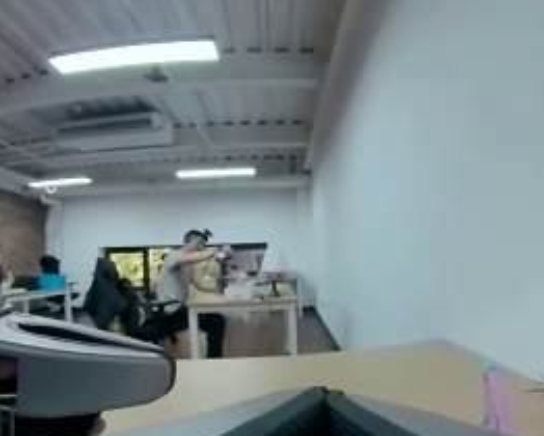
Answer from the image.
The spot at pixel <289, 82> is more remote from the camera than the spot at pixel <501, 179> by 2.7 meters.
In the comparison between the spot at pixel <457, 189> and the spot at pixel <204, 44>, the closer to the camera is the spot at pixel <457, 189>.
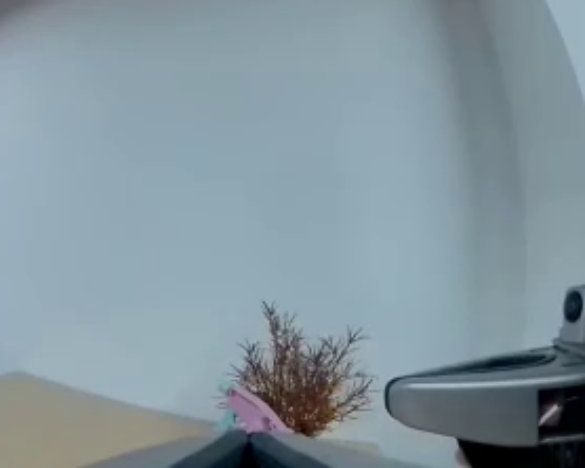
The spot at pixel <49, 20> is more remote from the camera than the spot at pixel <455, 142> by 0.3 meters.
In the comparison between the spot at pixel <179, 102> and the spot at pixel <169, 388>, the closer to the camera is the spot at pixel <169, 388>.
